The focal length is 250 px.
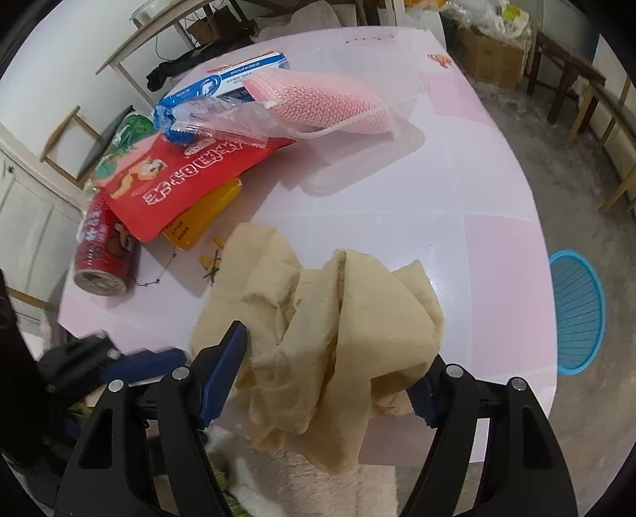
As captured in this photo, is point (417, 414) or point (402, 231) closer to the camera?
point (417, 414)

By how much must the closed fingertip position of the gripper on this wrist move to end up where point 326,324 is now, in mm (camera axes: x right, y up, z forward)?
(2, 18, -56)

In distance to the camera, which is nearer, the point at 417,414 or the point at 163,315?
the point at 417,414

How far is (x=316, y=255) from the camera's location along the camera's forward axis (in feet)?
0.48

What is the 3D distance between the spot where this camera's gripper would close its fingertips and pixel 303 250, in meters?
0.05

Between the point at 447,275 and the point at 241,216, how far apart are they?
0.14 metres

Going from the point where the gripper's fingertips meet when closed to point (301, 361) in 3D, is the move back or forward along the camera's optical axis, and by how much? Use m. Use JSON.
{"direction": "back", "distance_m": 0.054}

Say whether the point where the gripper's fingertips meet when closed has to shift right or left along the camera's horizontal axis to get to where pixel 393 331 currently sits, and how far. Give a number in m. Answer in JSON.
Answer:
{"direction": "right", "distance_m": 0.022}

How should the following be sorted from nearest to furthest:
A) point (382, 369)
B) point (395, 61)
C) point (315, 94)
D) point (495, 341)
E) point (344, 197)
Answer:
point (382, 369) < point (495, 341) < point (315, 94) < point (344, 197) < point (395, 61)

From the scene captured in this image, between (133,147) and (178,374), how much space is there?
0.27 meters

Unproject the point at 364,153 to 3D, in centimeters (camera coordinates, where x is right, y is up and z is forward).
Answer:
(3.7, 8.1, 16.6)

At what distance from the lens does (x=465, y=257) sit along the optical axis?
12.2cm

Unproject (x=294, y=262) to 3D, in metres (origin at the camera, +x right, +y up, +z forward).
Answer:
(-0.011, 0.000, 0.138)

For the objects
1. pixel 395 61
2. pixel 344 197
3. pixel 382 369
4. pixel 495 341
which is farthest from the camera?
pixel 395 61

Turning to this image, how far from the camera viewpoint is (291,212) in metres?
0.16

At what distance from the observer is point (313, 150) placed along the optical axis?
18.0cm

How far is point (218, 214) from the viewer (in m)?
0.18

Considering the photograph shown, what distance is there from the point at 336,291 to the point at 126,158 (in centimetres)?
26.9

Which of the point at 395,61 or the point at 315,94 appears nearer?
the point at 315,94

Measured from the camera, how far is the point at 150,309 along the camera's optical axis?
16.8cm

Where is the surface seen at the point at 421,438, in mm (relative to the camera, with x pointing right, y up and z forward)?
(55, -91, 93)

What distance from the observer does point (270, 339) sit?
4.18 inches

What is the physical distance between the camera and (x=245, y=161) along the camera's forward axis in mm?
153

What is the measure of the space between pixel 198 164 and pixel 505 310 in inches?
8.97

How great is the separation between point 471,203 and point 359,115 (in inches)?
3.54

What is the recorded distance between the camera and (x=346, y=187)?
0.521 feet

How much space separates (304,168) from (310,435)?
0.17 meters
